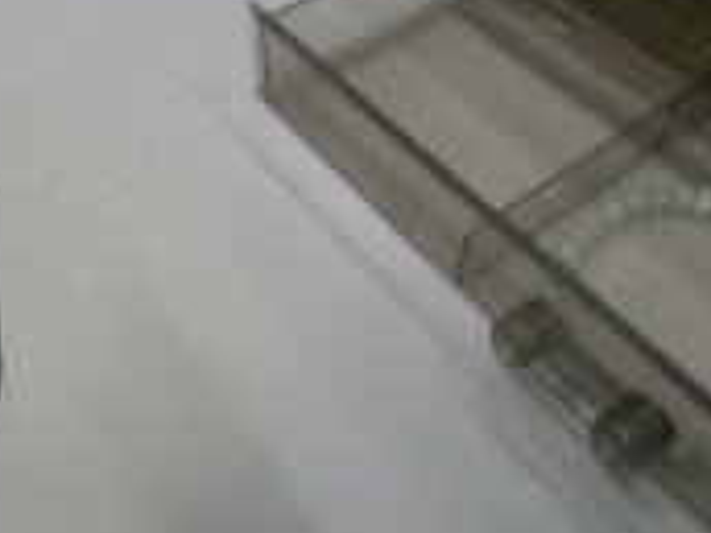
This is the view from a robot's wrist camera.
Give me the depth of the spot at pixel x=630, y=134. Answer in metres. 0.216 m
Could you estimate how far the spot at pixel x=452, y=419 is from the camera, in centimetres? 18.3 cm
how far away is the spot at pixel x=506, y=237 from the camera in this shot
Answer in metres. 0.174 m
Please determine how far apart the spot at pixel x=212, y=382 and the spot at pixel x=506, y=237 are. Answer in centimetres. 6.6 cm
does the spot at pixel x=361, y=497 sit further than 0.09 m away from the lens Yes
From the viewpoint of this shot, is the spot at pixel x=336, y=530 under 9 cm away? No
